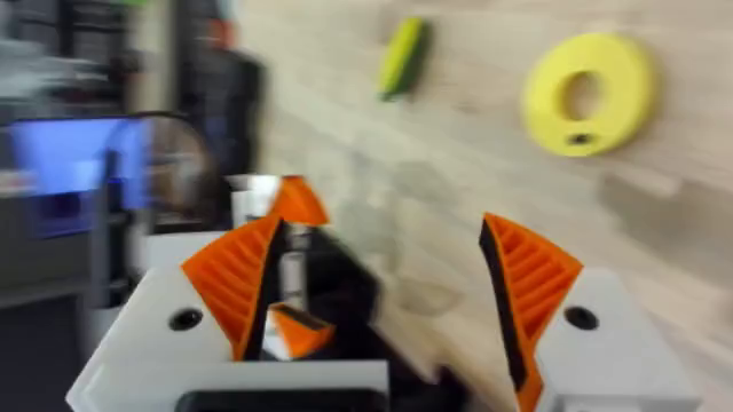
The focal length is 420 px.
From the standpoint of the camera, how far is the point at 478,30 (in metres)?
0.40

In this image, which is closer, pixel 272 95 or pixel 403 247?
pixel 403 247

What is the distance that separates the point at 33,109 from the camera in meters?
3.65

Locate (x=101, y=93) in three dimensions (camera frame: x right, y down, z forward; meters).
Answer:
(-2.136, -0.846, 3.311)

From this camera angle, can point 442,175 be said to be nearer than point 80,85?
Yes

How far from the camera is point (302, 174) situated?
2.350ft

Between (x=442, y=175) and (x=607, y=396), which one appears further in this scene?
(x=442, y=175)

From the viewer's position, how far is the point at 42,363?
7.980 ft

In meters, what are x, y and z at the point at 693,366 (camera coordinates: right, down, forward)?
(0.220, 0.114, 0.285)

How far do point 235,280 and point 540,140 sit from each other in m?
0.27

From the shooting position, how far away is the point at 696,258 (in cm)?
27.5

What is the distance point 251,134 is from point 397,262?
1.640 ft

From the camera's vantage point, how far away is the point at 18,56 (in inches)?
137.98

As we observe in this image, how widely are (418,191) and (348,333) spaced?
228mm

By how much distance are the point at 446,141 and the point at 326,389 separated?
362 mm

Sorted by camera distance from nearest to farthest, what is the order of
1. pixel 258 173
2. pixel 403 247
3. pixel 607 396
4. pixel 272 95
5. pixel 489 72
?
pixel 607 396, pixel 489 72, pixel 403 247, pixel 272 95, pixel 258 173

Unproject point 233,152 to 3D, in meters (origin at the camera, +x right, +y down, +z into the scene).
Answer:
(-0.283, -0.096, 0.857)

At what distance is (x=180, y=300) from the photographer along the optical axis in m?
0.15

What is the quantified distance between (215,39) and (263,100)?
1.665 ft

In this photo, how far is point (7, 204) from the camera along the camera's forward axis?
2620 millimetres

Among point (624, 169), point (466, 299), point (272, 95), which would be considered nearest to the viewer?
point (624, 169)

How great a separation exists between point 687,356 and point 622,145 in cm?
15.2

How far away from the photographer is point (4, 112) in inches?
140.55
